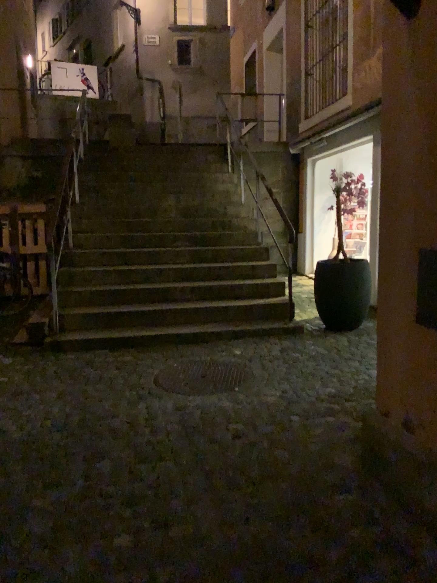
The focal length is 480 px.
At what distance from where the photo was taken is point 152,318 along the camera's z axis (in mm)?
4703

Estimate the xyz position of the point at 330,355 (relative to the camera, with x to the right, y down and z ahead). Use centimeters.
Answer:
(92, 57, 392)

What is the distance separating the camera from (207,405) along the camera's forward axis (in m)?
3.05

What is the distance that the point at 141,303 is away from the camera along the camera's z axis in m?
4.88

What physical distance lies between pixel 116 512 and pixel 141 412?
0.96 metres

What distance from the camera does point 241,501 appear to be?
208 cm

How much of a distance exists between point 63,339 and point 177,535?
2.77 meters

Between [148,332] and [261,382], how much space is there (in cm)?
147

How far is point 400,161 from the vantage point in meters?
1.91

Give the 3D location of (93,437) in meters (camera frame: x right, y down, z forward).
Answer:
(-0.68, 0.84, 2.64)

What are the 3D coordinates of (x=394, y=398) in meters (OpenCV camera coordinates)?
(0.75, 0.48, 2.05)

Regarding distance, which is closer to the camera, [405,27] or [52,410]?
[405,27]

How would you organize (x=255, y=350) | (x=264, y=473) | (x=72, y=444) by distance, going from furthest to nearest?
(x=255, y=350)
(x=72, y=444)
(x=264, y=473)

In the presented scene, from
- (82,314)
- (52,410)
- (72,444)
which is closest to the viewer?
(72,444)

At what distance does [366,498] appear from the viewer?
80.9 inches

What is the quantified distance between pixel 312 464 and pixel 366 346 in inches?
77.7

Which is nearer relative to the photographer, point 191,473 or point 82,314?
point 191,473

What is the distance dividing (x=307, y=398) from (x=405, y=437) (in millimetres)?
1151

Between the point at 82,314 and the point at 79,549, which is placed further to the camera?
the point at 82,314

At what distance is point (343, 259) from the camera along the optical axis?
15.3ft

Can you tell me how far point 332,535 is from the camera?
1.85m

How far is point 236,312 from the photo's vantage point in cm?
482

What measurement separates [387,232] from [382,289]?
0.24 m
